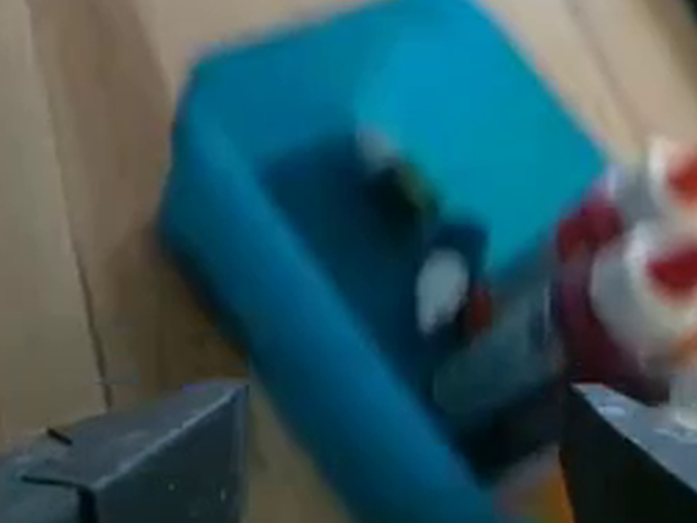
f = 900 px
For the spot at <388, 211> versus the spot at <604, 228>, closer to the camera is the spot at <604, 228>.
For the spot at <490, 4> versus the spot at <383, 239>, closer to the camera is the spot at <383, 239>.
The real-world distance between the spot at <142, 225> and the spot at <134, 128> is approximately 0.038 metres.
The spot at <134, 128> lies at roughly 0.301 metres from the camera.
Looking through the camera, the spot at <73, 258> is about 0.268 metres away.
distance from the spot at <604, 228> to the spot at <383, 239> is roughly 0.088 metres
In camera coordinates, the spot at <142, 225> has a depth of 0.285 metres.
